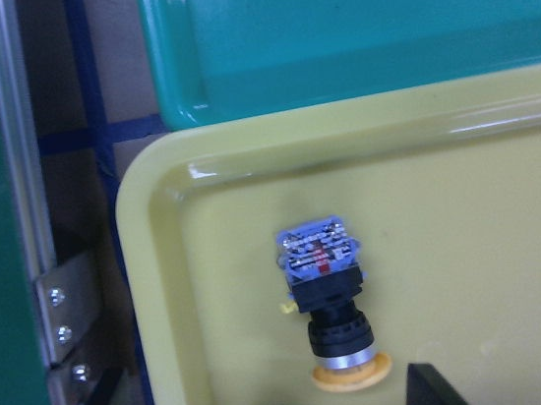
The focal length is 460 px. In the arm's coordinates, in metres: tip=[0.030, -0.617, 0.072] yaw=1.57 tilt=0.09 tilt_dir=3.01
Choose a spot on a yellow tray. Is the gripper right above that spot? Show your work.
Yellow tray: at (429, 170)
Where the gripper would land: (253, 320)
Offset right in the picture ≈ 0.089 m
Offset up in the picture ≈ 0.075 m
Picture right, in the arm's axes = (cos(yaw), sin(yaw)) = (cos(1.57), sin(1.57)) = (0.001, 1.000)
Picture up, in the arm's axes = (-sin(yaw), cos(yaw)) = (-1.000, 0.001)
Move = offset right × picture right + offset up × picture up = 0.089 × (0.001, 1.000) + 0.075 × (-1.000, 0.001) = (-0.075, 0.089) m
Goal = tip + move = (0.030, -0.617) + (-0.075, 0.089) = (-0.045, -0.528) m
Distance to move = √((-0.075)² + 0.089²) = 0.116 m
Lined up (within 0.02 m)? 0.116 ≥ 0.02, so no
